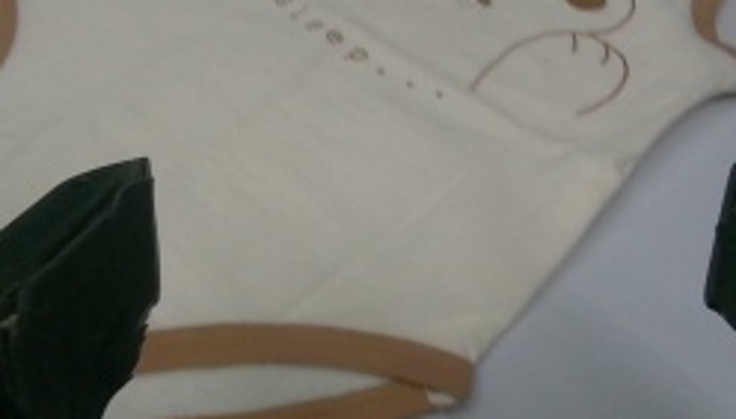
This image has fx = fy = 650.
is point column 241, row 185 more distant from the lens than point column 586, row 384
Yes.
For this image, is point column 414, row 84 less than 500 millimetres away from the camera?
Yes.
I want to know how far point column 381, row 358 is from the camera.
176 millimetres.
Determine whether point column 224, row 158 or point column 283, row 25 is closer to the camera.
Point column 224, row 158.
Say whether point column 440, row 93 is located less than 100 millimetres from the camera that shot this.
No.
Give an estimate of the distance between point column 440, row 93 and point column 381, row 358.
115 millimetres.
